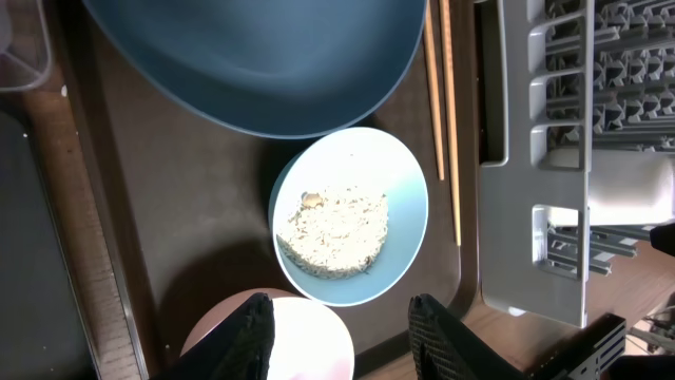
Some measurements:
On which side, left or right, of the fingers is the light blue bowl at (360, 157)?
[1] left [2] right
[2] right
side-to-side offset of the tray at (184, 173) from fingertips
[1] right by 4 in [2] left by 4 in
[2] left by 4 in
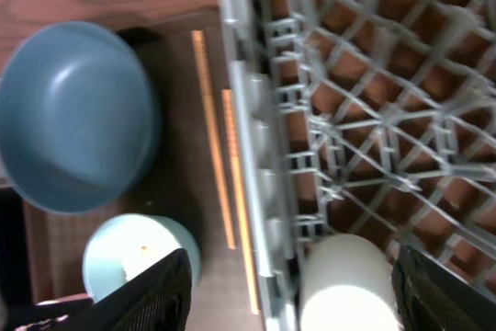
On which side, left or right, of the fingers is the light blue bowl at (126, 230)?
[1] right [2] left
[2] left
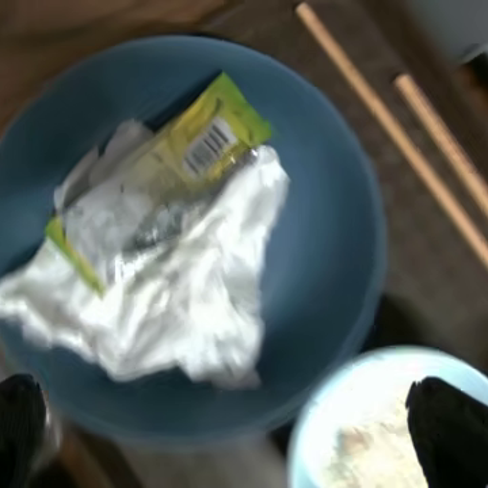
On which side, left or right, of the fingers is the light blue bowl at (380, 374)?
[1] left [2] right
[2] right
